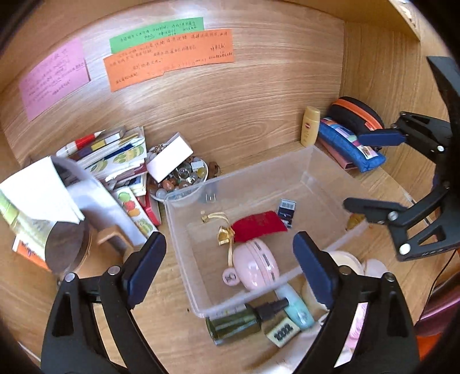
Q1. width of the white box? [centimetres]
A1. 3.2 centimeters.

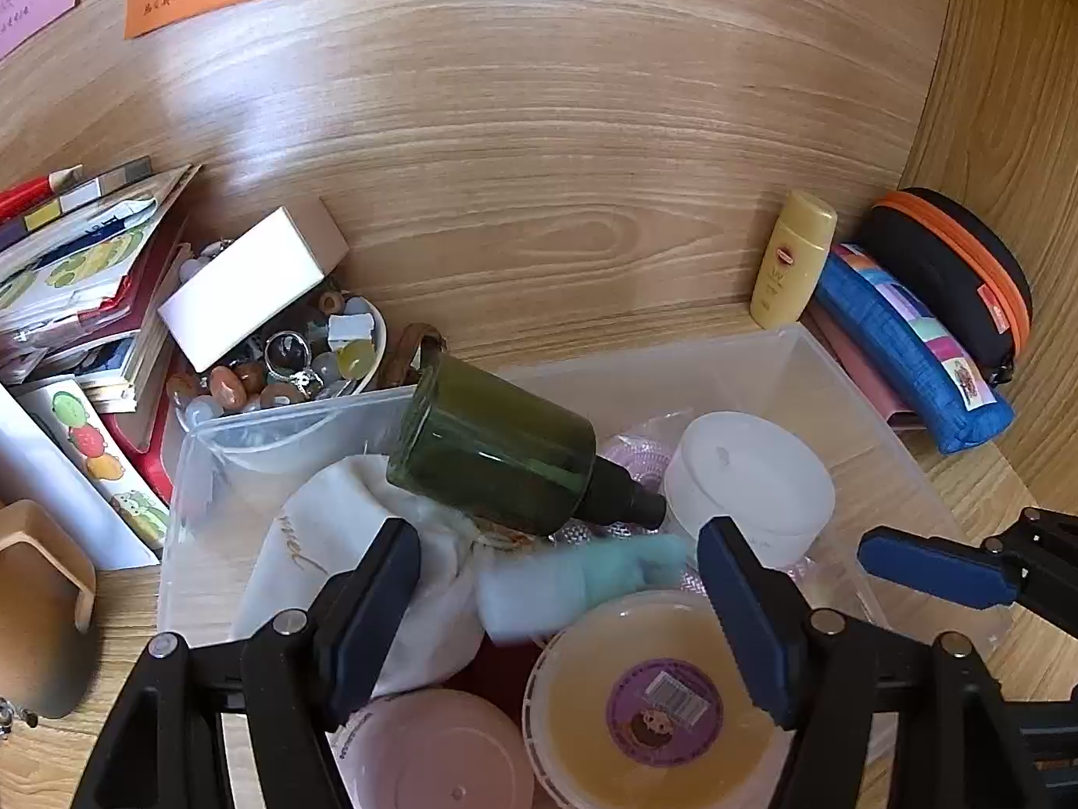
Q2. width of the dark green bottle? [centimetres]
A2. 3.8 centimeters.

